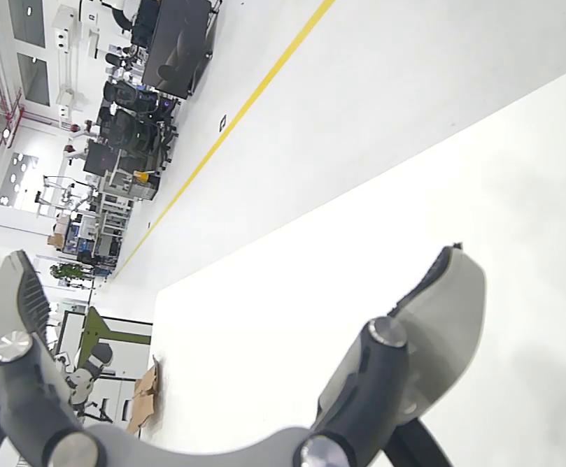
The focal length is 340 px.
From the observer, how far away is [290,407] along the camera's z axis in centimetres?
33.7

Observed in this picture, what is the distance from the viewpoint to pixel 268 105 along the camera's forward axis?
2072 millimetres

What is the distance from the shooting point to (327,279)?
33.0 centimetres

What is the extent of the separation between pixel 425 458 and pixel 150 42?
11.275ft

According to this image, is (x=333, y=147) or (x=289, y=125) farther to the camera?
(x=289, y=125)

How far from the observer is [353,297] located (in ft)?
0.978

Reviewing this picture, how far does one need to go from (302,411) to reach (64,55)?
6831 mm

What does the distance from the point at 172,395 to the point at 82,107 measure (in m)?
6.551

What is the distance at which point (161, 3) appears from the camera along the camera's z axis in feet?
8.455

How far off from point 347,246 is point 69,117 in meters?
6.781

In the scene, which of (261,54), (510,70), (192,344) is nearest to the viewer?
(192,344)

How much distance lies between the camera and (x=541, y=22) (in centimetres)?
82.2

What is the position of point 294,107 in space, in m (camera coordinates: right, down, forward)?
(0.056, -0.668, 1.791)

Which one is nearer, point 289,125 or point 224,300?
point 224,300

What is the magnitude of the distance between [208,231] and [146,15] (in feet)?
6.471

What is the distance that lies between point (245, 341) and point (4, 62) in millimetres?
7732

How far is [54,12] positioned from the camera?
15.862 feet

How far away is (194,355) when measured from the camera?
22.45 inches

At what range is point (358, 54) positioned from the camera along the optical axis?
1.428 m

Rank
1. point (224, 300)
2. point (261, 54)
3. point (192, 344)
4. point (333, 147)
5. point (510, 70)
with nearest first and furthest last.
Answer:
point (224, 300) → point (192, 344) → point (510, 70) → point (333, 147) → point (261, 54)

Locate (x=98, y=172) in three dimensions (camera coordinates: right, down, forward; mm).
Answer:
(-2004, -670, 3310)

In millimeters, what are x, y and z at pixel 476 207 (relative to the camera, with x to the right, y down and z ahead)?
(117, -16, 225)
